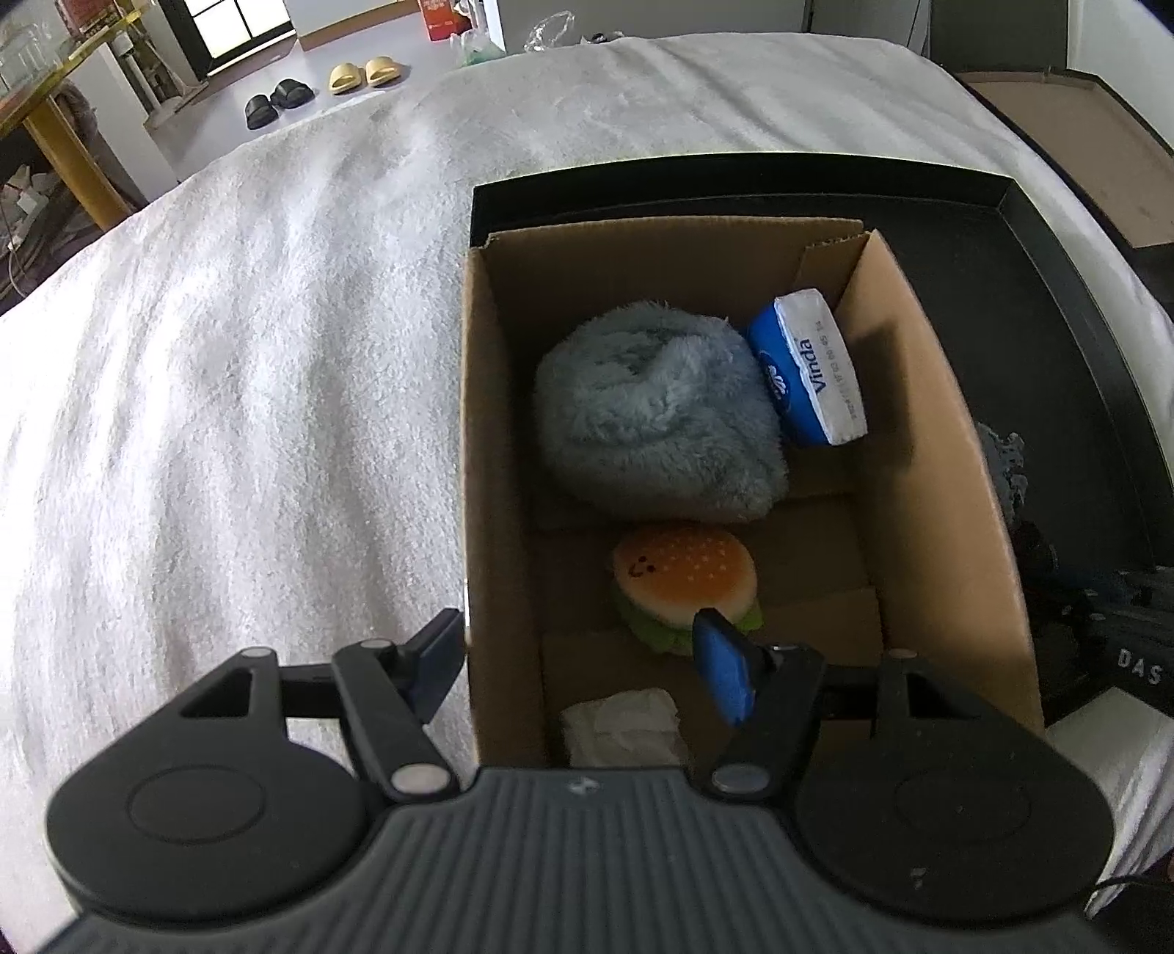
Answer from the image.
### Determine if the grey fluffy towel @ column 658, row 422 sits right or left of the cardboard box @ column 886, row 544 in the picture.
left

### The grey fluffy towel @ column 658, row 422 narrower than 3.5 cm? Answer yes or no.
No

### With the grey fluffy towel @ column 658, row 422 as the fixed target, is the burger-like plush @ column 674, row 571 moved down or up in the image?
up

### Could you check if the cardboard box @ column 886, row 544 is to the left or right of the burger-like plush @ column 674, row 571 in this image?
right

